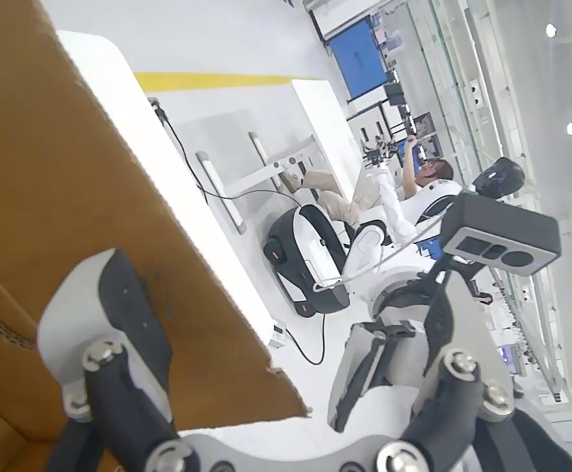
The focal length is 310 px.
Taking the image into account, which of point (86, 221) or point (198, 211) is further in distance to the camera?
point (198, 211)

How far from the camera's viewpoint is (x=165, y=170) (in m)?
0.526

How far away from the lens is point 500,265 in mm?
209

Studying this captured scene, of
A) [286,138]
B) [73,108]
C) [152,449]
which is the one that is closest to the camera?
[152,449]

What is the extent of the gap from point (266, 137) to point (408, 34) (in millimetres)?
5107

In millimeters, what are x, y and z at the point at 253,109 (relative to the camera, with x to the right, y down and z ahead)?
(-260, -1026, 2590)

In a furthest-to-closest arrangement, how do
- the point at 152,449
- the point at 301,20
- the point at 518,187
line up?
1. the point at 301,20
2. the point at 518,187
3. the point at 152,449

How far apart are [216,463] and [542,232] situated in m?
0.225

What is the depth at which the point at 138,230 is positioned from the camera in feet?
0.384

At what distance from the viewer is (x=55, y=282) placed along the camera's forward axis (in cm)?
13.8

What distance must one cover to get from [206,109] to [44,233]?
205.0 centimetres

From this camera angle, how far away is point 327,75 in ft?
17.576

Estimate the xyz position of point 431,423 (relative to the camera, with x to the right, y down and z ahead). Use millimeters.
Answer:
(32, 42, 65)

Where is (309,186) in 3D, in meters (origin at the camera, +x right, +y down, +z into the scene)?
(0.180, -0.375, 2.405)

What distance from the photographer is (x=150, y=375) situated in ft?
0.274

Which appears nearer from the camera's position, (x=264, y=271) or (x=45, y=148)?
(x=45, y=148)

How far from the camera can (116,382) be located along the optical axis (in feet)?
0.228

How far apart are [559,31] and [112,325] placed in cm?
779.9

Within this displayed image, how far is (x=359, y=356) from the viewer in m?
0.169

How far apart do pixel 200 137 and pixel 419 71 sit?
5941mm

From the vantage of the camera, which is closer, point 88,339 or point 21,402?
point 88,339

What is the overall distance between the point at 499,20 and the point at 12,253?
7.706 metres

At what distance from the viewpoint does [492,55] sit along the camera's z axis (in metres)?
5.683
